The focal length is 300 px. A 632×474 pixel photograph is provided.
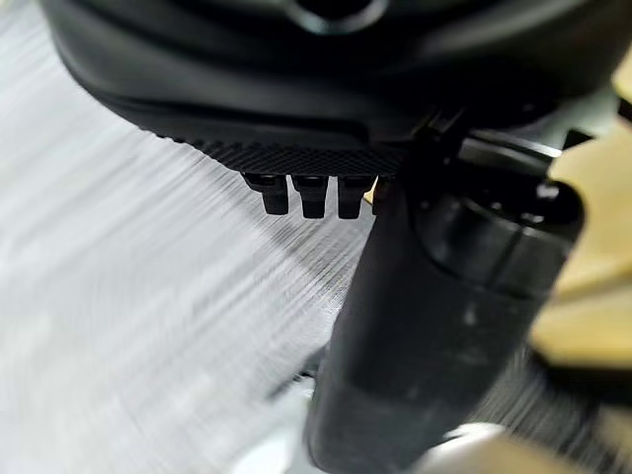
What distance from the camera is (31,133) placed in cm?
82.3

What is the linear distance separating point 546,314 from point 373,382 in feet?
1.596

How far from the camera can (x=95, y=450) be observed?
0.543 metres

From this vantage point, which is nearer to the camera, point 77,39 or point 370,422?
point 77,39

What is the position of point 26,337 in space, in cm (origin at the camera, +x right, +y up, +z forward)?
(-64.1, -18.3, 62.3)

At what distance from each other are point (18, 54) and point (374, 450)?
1516 millimetres

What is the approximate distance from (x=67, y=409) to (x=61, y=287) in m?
0.258

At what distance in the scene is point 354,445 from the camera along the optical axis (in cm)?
9.2

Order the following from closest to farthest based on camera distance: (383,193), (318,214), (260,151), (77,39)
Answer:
(77,39), (260,151), (383,193), (318,214)

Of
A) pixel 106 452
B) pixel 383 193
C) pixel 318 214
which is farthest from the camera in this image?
pixel 106 452

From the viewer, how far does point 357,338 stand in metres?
0.071

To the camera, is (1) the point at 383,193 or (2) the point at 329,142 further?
(1) the point at 383,193

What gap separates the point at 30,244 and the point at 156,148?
36.8 centimetres

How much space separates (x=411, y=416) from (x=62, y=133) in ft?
3.685

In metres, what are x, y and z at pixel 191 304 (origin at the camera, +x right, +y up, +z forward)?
(-0.300, -0.118, 0.643)

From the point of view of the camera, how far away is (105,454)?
54.0cm

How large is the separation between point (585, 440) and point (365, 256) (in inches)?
28.07

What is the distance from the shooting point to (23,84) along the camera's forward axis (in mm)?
895

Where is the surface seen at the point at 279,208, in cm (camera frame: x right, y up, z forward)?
(-2.8, 2.2, 16.1)

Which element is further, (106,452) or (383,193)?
(106,452)

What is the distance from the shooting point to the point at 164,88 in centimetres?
5.0

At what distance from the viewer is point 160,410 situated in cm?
56.6

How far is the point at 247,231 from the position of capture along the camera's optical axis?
2.295ft
